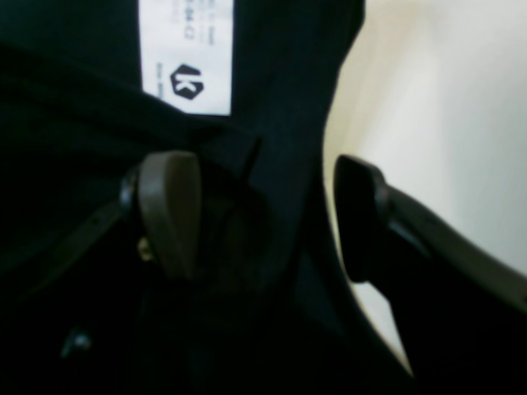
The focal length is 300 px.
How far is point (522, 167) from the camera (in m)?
0.134
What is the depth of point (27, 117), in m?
0.107
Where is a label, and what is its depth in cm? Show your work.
Pixel: (186, 61)
Edge pixels: (140, 57), (232, 57)
Apparent size = 232 - 140 = 92 px
Actual size ~ 3.3 cm
Distance from the camera = focal length * actual size / apparent size = 300 * 3.3 / 92 = 10.8 cm
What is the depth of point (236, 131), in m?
0.107
